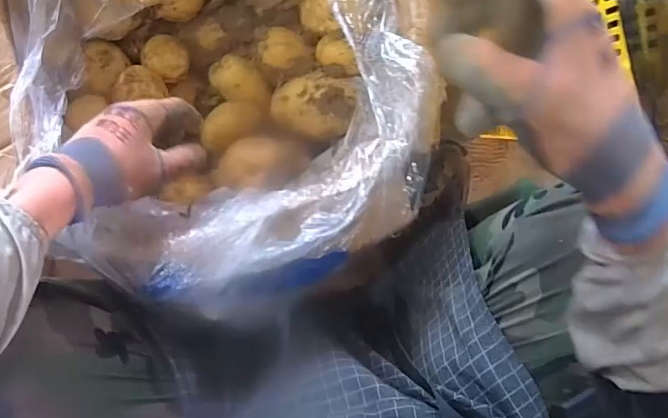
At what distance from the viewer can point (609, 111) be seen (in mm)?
186

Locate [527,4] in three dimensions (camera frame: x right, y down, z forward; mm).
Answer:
(87, -87, 195)

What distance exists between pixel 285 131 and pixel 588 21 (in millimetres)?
415

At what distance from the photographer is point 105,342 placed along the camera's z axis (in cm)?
35.4

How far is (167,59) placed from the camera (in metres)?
0.51

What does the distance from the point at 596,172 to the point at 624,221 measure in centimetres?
3.3

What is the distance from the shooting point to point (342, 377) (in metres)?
0.42

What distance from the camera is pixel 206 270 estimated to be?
1.226 feet

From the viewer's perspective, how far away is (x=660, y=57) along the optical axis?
34.7 centimetres

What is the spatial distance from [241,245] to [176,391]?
14.2cm

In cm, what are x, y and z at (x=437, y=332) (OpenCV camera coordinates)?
(9.9, 11.7, 45.7)

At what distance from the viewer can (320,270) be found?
0.42 m

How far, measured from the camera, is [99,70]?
0.51 meters

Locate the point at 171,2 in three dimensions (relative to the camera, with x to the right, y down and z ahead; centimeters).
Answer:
(-17.8, -22.8, 49.8)

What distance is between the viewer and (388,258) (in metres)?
0.67
